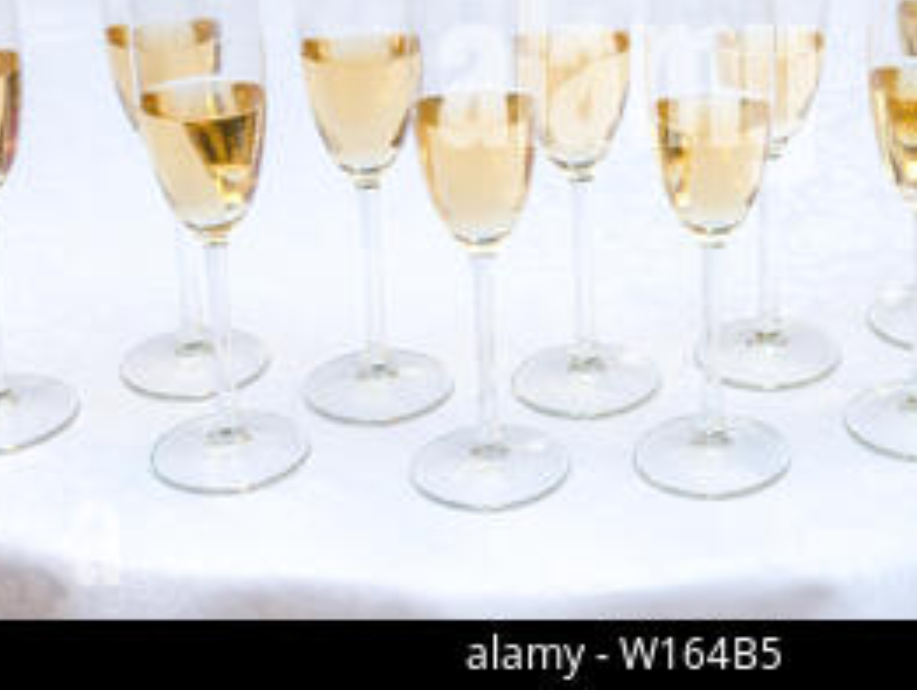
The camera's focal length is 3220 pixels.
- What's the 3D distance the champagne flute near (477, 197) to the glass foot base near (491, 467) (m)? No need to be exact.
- 0.1 metres
